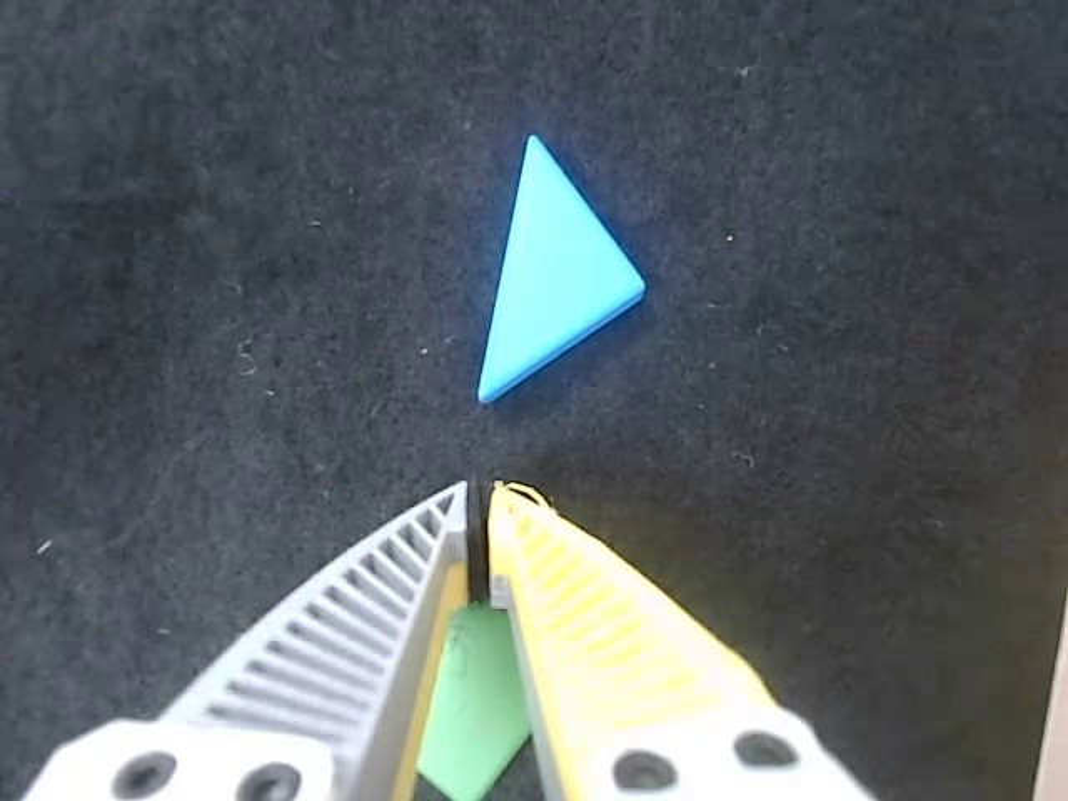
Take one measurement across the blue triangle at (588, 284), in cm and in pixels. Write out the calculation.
Real size ~ 2.4 cm
Endpoints: (502, 268), (642, 295)
Size in pixels = sqrt((642 - 502)**2 + (295 - 268)**2) = 143 px
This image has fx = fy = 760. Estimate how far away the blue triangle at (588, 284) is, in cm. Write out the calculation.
Depth = focal length * real size / size in pixels = 760 * 2.4 / 143 = 12.8 cm
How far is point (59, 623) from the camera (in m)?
0.14
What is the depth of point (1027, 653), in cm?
12.4
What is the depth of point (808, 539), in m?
0.13
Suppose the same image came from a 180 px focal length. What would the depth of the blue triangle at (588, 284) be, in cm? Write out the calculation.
Depth = focal length * real size / size in pixels = 180 * 2.4 / 143 = 3.0 cm
